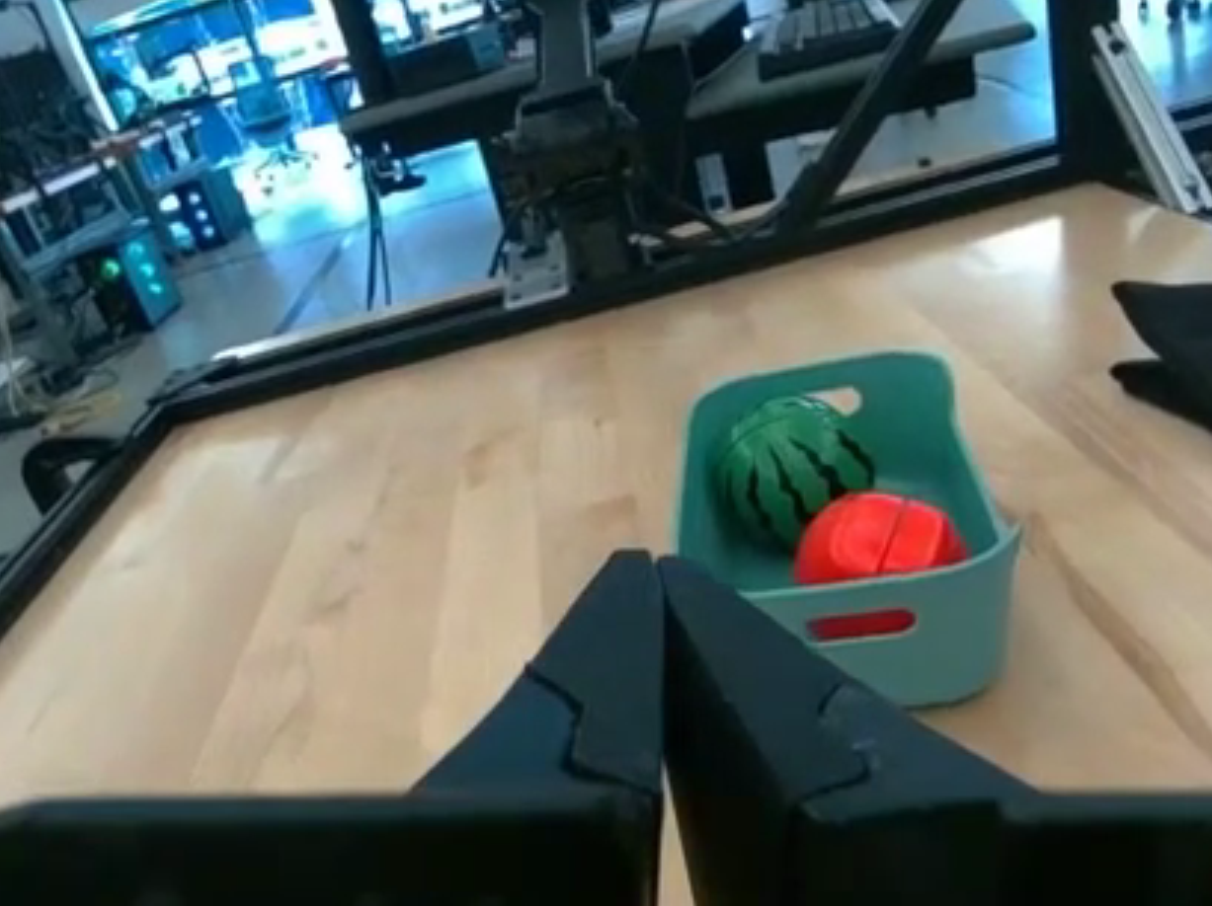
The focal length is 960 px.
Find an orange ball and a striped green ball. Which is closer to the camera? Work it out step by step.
Orange ball: pixel (881, 534), depth ≈ 29.6 cm
Striped green ball: pixel (789, 460), depth ≈ 35.7 cm
Depths: 29.6 < 35.7
Closer to the camera: orange ball
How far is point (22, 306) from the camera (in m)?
4.291
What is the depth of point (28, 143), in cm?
423.6
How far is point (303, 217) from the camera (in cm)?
529.7
